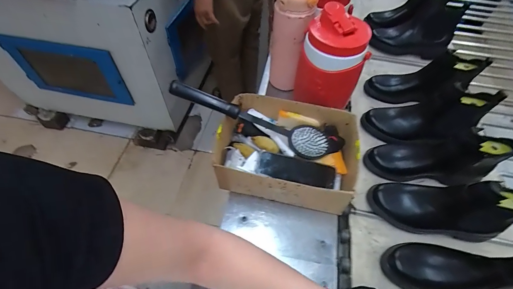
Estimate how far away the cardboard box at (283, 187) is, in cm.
57.6
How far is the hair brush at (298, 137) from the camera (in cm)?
55.9
